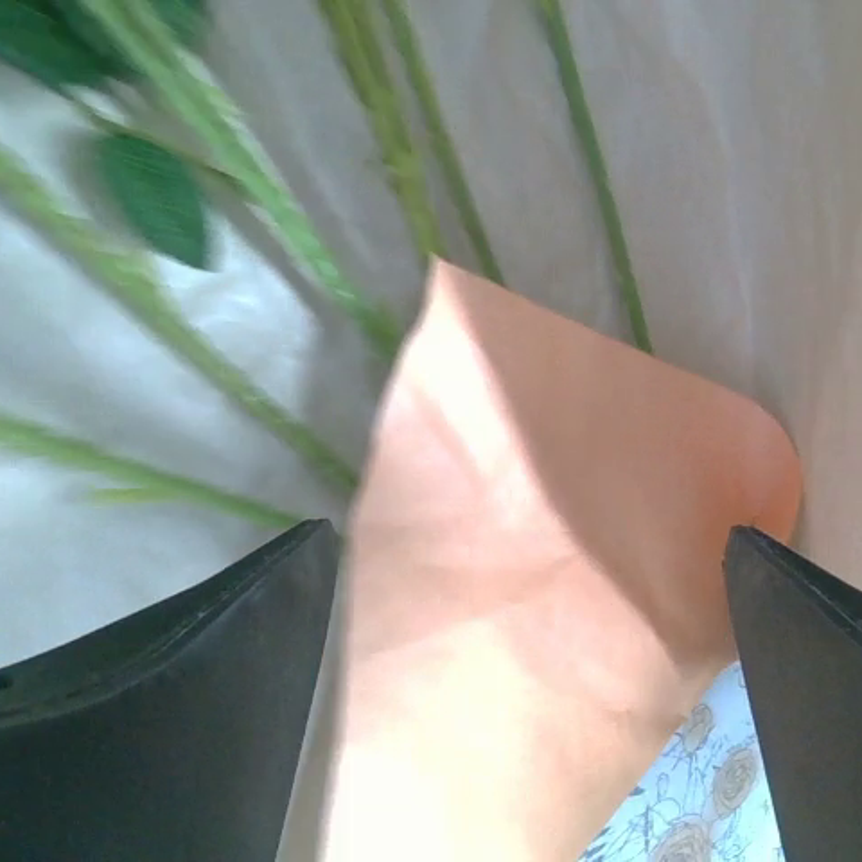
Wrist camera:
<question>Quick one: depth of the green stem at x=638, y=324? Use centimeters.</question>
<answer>About 25.6 centimeters</answer>
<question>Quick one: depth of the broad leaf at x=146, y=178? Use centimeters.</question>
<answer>About 16.5 centimeters</answer>
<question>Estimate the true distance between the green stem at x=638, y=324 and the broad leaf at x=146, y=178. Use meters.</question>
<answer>About 0.149 meters</answer>
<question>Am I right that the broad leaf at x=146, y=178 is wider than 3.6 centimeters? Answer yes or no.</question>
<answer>No</answer>
